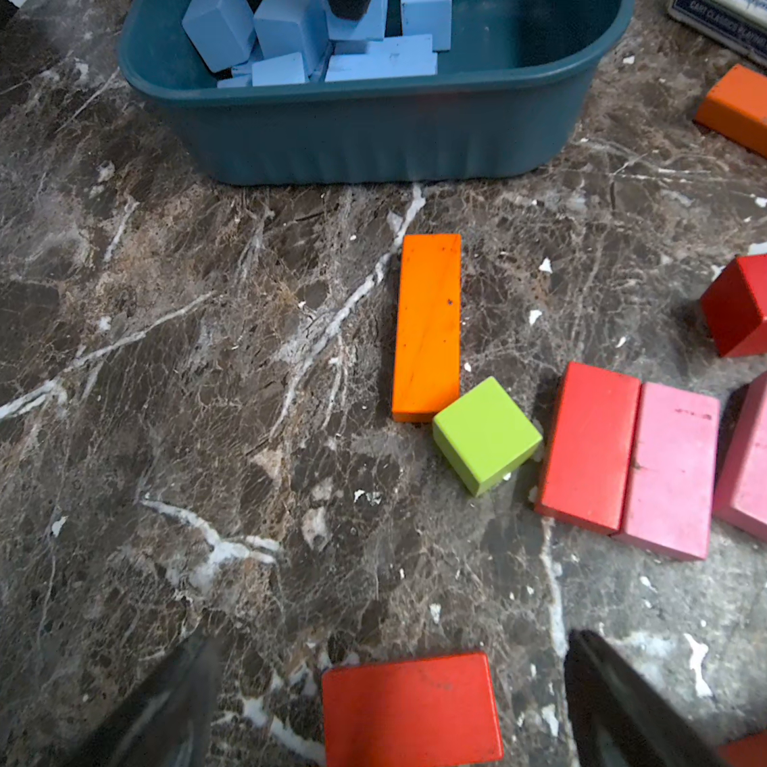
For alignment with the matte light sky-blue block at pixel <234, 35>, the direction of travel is left.
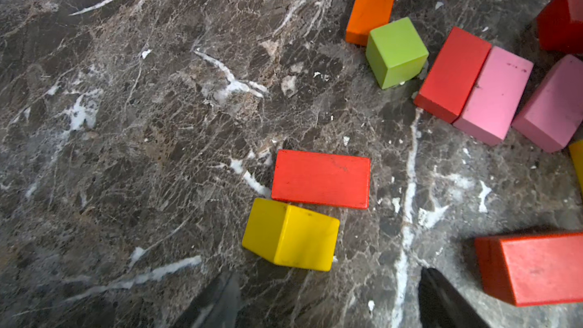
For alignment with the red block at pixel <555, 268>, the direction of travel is right.
